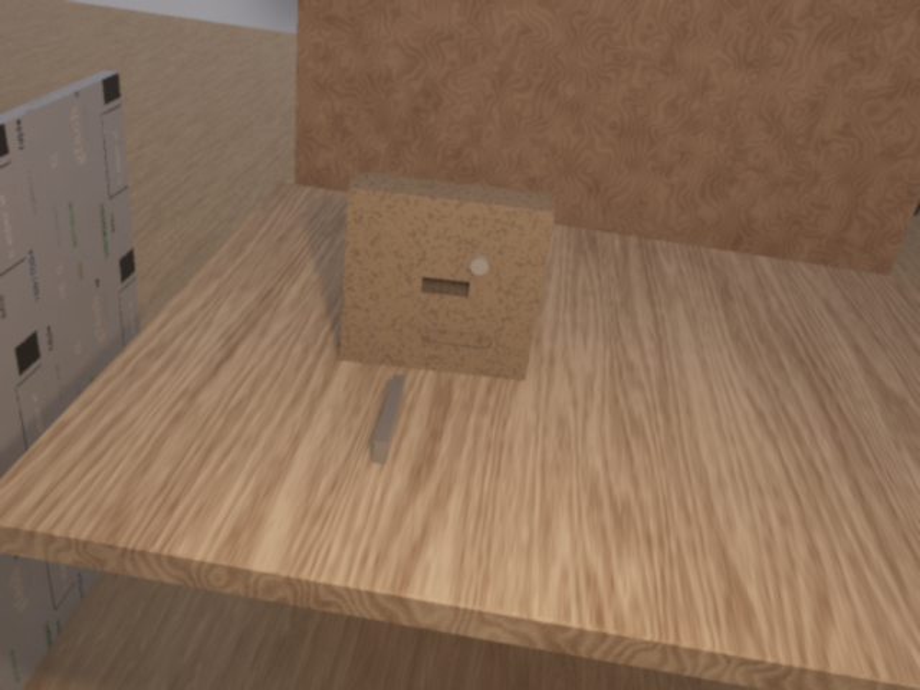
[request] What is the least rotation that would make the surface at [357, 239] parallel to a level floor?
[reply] 90°
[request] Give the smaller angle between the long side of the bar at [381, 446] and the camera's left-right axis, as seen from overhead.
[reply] 85°
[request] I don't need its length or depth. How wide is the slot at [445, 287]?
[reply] 15 millimetres
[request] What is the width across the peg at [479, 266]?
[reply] 16 millimetres
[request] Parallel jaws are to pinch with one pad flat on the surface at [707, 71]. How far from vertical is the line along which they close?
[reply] 90°
